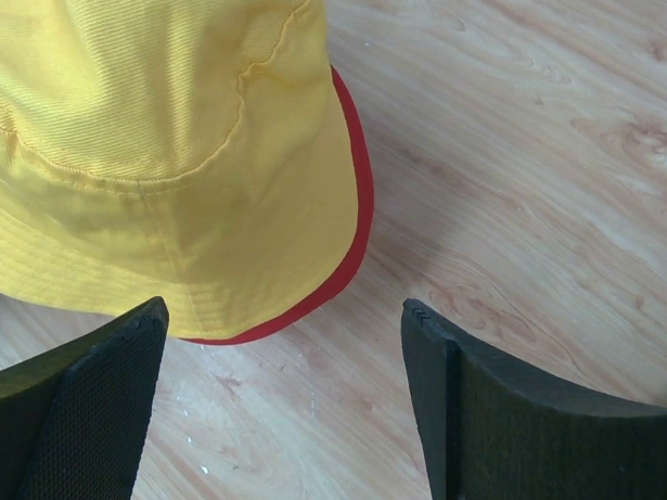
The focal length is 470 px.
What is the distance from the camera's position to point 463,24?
39.6cm

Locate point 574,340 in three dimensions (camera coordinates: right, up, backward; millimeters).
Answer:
(175, -66, -352)

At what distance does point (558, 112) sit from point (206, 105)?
32.8 centimetres

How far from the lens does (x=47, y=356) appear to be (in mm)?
91

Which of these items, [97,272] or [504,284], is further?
[504,284]

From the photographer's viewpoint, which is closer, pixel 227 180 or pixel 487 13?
pixel 227 180

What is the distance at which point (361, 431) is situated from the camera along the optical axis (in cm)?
35.9

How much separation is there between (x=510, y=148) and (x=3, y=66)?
345 millimetres

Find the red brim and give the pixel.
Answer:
[363, 209]

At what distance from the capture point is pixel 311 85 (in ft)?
0.568

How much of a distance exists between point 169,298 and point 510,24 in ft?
1.161

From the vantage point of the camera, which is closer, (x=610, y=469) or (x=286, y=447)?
(x=610, y=469)

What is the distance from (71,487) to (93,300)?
0.494 feet

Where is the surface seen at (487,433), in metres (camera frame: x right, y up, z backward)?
(0.027, -0.032, -0.083)

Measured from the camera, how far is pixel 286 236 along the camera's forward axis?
0.694 ft

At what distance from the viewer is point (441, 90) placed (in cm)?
39.1

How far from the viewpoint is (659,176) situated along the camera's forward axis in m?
0.362

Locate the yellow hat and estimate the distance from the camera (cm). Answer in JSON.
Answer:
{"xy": [130, 155], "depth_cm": 12.6}

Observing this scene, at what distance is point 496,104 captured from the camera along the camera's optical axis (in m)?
0.384
